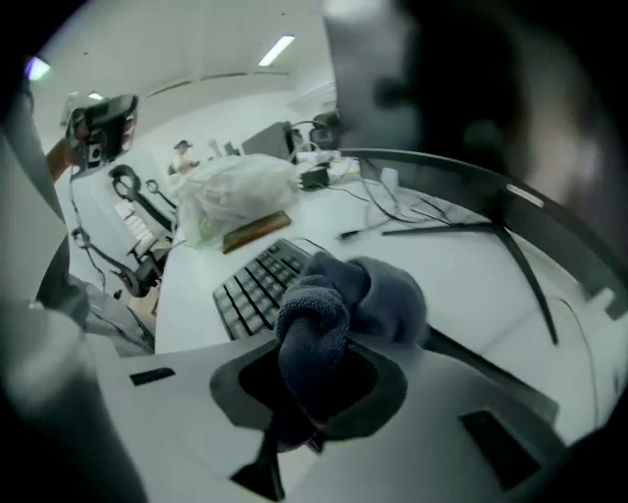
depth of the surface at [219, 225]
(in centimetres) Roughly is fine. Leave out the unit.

30

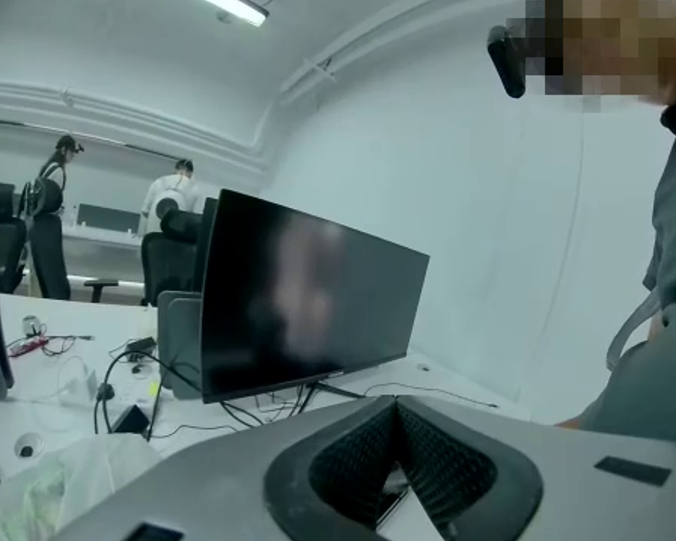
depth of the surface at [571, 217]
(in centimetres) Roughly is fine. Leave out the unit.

58

